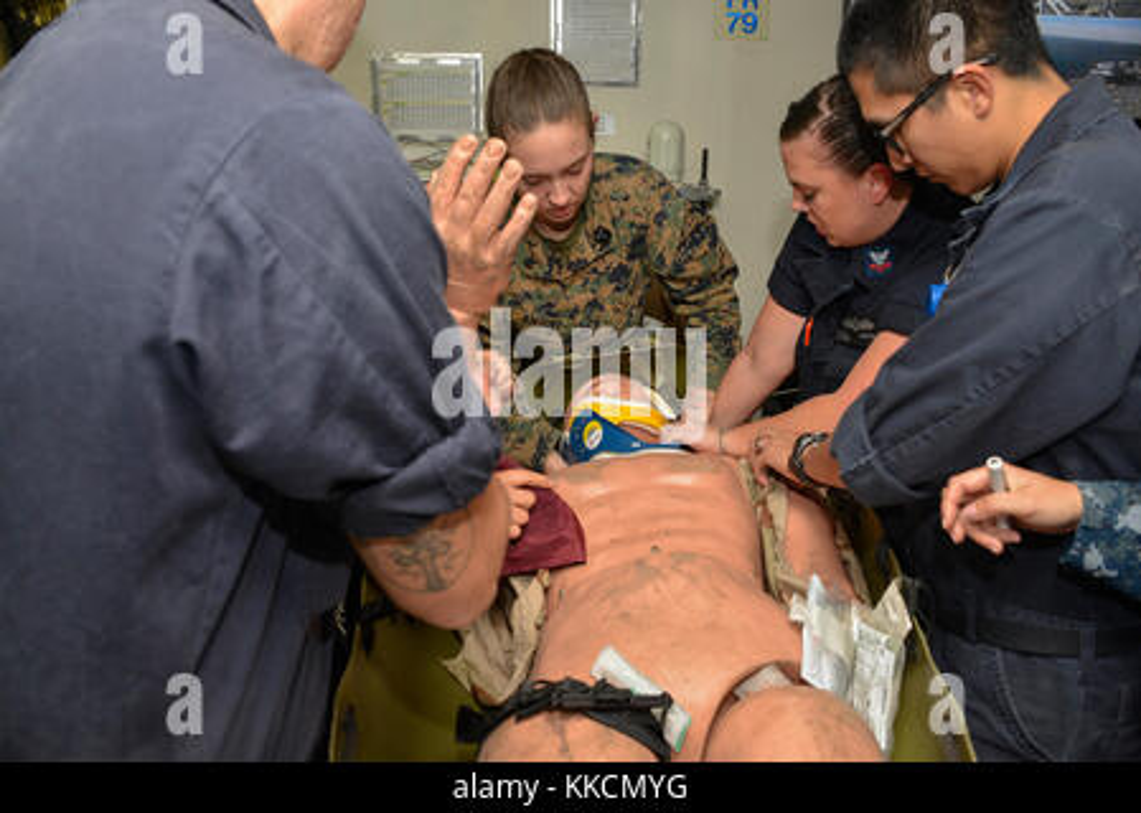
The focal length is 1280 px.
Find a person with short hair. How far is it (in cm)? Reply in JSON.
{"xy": [834, 275], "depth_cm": 222.2}
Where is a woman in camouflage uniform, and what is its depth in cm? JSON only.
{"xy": [598, 237], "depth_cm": 254.6}
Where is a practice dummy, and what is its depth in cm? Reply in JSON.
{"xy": [679, 613], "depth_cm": 168.1}
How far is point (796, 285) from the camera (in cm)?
231.9
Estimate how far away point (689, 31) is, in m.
3.489
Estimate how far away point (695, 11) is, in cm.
347.1
